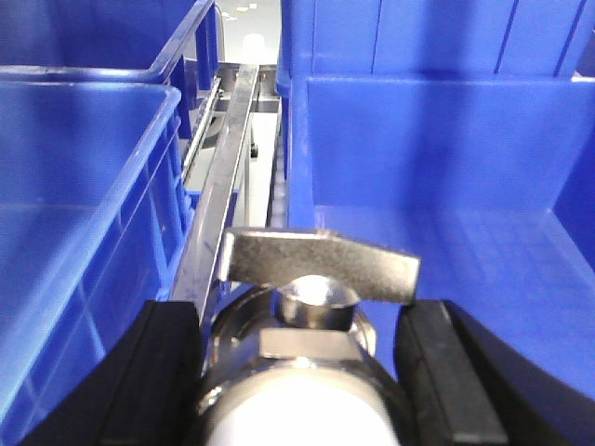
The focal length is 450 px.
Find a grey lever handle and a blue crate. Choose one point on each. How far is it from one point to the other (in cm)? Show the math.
Grey lever handle: pixel (265, 257), depth ~ 11.4 cm
Blue crate: pixel (114, 199), depth ~ 31.1 cm
Gap across the image ~ 11.7 cm
Depth gap = 31.1 - 11.4 = 19.7 cm
Straight-line distance = sqrt(gap across the image**2 + depth gap**2) = sqrt(11.7**2 + 19.7**2) = 22.9 cm
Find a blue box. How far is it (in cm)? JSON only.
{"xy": [461, 174], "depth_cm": 51.8}
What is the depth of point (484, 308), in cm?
46.4
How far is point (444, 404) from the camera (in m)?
0.078
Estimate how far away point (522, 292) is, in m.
0.487
